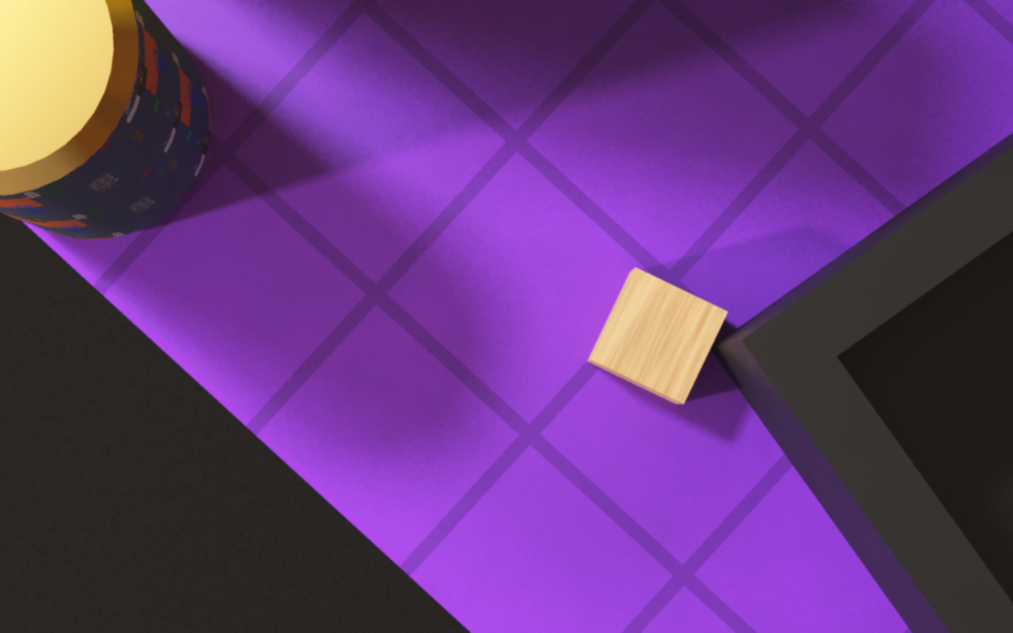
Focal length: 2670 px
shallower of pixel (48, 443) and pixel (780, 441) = pixel (780, 441)
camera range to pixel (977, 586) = 0.53 m
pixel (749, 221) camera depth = 0.61 m
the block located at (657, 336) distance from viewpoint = 0.58 m
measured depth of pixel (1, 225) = 1.38 m
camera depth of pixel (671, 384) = 0.58 m
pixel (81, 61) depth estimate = 0.47 m
